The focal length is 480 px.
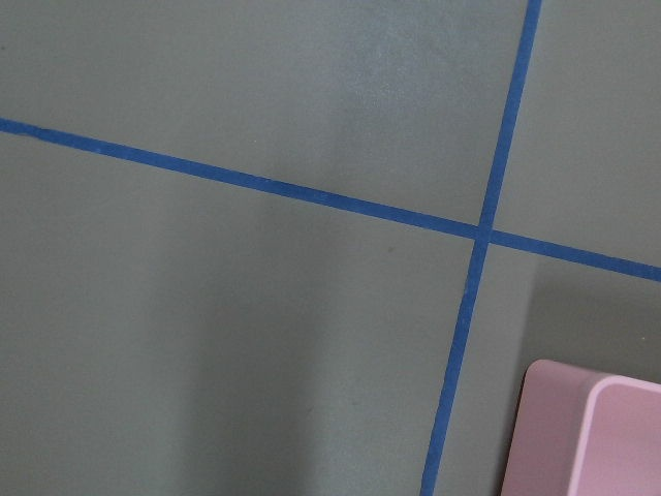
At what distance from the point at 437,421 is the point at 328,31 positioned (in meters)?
0.29

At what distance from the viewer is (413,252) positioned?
34.4 centimetres

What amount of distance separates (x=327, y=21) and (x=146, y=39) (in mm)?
136

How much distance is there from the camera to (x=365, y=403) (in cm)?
33.9

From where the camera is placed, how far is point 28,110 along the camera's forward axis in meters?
0.35

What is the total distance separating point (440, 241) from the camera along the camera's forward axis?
13.53 inches

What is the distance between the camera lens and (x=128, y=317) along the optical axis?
1.133ft

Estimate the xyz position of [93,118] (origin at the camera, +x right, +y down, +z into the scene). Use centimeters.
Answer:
(-17.7, -9.5, 35.3)

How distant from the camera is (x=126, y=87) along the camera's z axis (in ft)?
1.16

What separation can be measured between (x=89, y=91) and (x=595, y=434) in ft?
1.44

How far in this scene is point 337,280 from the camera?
0.34 metres

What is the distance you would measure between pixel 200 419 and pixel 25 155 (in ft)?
0.77

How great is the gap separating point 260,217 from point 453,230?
14.0cm

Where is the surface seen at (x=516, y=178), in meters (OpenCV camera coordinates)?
(0.133, -0.049, 0.345)

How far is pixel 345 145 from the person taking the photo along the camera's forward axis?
34.8 centimetres

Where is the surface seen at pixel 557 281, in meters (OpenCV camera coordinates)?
(0.161, 0.025, 0.341)

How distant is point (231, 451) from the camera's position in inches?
13.36

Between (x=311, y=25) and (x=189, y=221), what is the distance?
0.17 metres
